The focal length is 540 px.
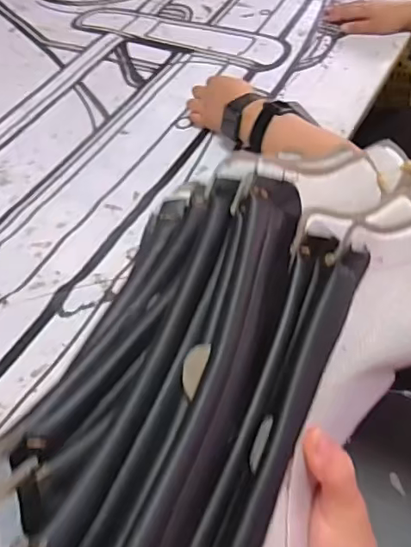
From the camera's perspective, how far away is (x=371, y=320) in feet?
1.084

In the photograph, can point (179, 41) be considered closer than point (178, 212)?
No

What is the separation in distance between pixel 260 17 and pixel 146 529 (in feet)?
3.003

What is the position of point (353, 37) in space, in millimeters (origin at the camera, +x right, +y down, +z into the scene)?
(253, -404, 865)

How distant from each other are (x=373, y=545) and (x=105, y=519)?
197 millimetres

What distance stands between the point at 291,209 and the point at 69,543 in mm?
193

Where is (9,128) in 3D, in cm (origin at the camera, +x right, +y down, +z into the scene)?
(-29.3, -22.3, 83.4)

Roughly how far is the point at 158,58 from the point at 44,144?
0.256 m

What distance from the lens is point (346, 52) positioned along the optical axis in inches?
33.16

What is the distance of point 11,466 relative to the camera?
26.9 cm

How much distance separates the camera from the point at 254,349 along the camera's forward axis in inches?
11.21

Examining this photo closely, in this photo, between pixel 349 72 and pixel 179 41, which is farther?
pixel 179 41

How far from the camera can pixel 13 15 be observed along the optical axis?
1.063 meters

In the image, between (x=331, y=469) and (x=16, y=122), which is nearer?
(x=331, y=469)

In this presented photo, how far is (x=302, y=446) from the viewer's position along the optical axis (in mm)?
320

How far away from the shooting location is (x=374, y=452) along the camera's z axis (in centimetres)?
156.6

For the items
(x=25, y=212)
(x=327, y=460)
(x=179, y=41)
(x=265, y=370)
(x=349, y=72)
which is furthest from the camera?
(x=179, y=41)

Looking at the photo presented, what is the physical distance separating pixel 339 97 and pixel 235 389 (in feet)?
2.028

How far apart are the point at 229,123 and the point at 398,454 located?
3.959ft

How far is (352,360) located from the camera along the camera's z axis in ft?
1.077

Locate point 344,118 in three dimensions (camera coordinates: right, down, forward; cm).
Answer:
(19.9, -22.4, 74.1)

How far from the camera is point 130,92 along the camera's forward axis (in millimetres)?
856

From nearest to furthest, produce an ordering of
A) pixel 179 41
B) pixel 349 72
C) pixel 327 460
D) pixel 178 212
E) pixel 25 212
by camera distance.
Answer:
pixel 327 460 < pixel 178 212 < pixel 25 212 < pixel 349 72 < pixel 179 41
